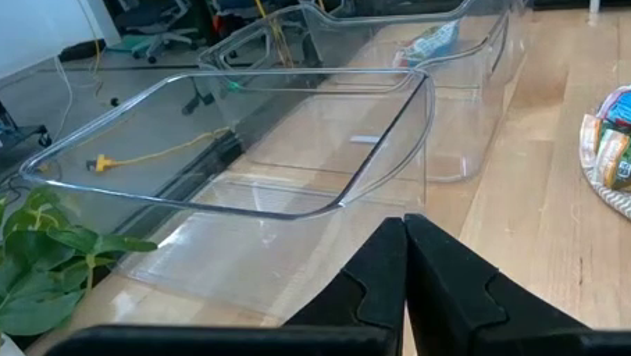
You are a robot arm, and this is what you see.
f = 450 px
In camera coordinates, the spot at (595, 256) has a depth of 258 mm.
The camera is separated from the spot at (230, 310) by 302 mm.
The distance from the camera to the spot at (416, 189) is 354 mm.
